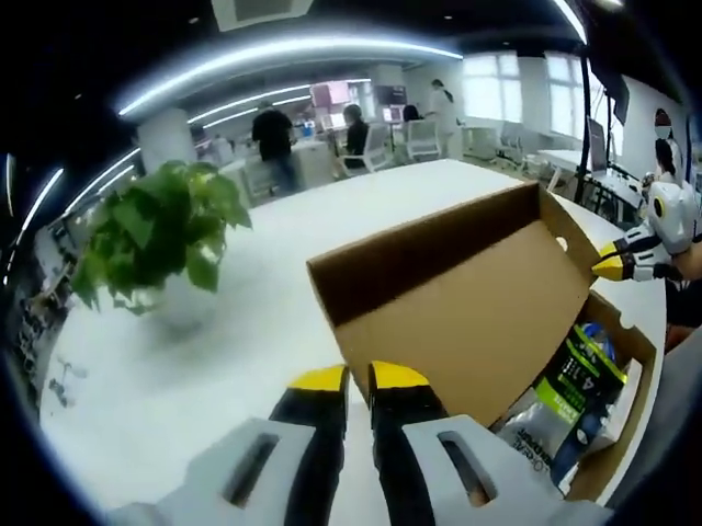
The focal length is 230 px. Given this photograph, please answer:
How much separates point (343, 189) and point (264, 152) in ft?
6.568

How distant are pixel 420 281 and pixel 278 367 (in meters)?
0.230

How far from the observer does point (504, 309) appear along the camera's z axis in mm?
160

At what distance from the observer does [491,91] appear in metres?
3.330

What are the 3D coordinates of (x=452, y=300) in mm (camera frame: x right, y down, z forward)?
(70, 30, 164)

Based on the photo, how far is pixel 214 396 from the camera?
237mm

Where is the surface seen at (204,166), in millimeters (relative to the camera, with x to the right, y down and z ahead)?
(-284, -175, 330)

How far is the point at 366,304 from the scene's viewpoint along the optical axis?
6.17 inches

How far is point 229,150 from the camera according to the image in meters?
4.101

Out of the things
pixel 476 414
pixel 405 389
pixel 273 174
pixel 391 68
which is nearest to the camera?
pixel 405 389

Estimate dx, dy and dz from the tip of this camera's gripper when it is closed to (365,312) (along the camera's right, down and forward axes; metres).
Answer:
(0.007, -0.015, 0.032)

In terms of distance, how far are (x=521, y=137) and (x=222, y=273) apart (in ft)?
16.169

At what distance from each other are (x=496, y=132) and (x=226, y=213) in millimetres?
5073

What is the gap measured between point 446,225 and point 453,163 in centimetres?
105.2

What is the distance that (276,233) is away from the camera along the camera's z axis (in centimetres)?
60.7

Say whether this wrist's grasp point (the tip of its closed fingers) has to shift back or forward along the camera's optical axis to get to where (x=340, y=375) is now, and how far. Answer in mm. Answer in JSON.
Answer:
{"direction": "back", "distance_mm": 28}

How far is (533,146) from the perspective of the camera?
2.998 m

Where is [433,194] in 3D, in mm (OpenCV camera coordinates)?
(239, -214, 695)

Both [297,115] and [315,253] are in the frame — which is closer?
[315,253]

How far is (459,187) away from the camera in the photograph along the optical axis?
0.725 metres

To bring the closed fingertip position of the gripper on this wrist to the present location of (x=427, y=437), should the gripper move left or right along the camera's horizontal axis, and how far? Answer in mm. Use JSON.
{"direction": "right", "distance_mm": 22}

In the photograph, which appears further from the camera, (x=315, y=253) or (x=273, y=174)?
(x=273, y=174)

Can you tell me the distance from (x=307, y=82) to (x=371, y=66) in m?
1.674

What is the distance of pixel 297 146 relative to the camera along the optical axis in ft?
8.784

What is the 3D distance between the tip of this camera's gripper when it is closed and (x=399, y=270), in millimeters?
65

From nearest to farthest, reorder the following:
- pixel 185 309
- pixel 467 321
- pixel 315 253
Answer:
pixel 467 321
pixel 185 309
pixel 315 253
